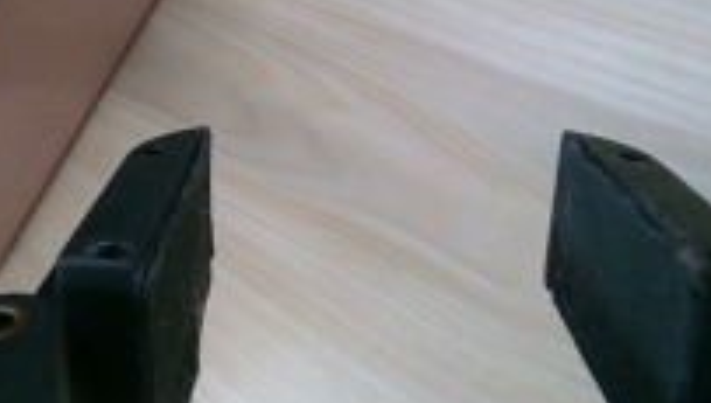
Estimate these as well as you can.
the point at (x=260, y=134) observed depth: 28.3 cm
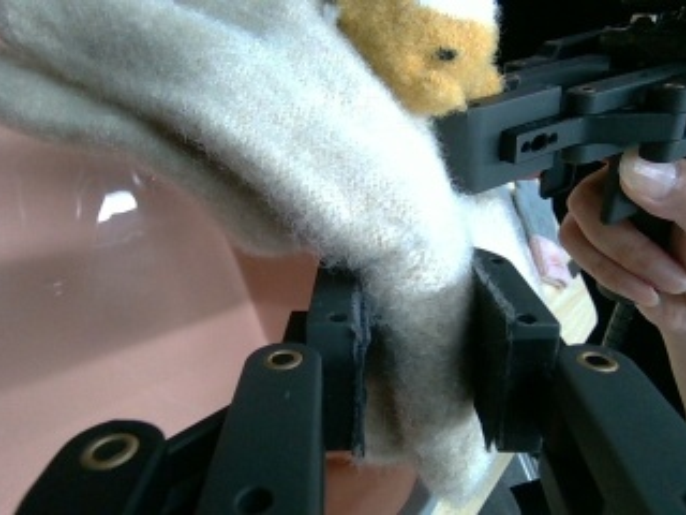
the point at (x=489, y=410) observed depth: 7.9 cm
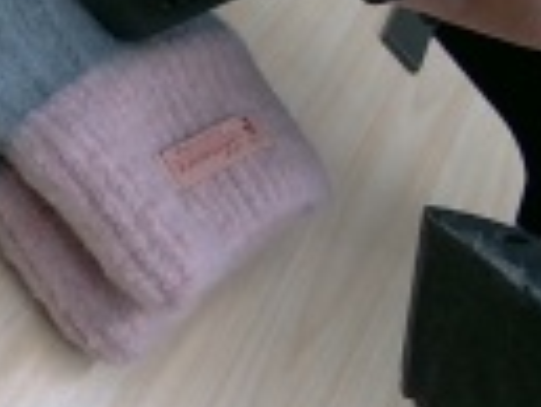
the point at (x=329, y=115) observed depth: 32.9 cm
